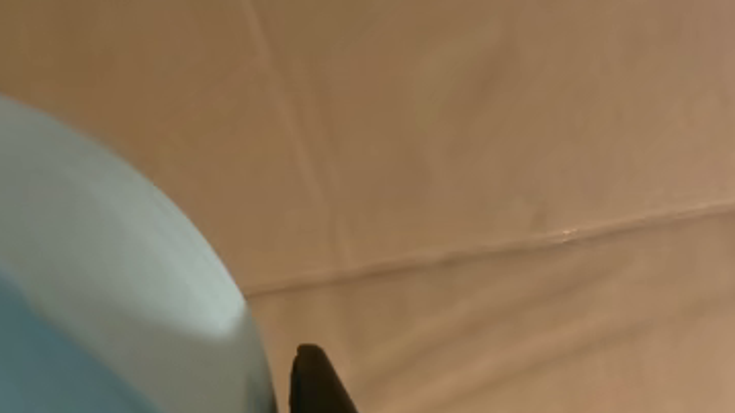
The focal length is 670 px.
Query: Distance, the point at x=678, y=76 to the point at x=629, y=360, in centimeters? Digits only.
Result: 13.7
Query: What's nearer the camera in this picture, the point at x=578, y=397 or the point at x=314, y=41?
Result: point at x=314, y=41
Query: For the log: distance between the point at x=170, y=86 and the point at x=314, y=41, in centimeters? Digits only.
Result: 7.5
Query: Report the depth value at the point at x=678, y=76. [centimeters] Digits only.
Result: 27.7
